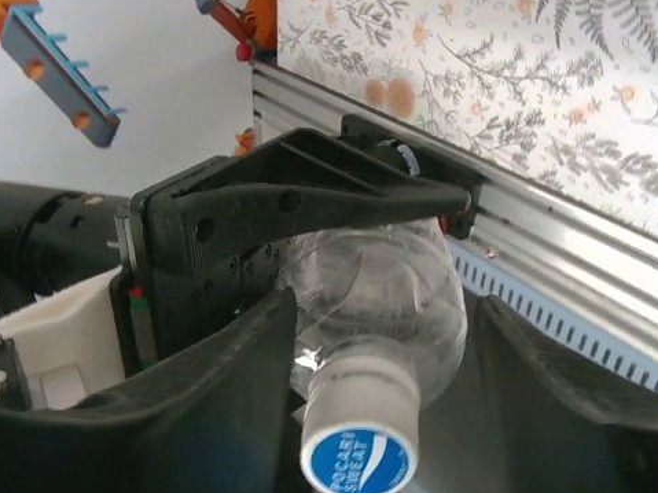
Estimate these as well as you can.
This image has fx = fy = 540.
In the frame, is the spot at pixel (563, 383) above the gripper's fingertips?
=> No.
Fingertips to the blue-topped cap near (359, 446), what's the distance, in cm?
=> That's about 4 cm.
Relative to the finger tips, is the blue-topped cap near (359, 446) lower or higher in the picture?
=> In the picture, the blue-topped cap near (359, 446) appears lower than the finger tips.
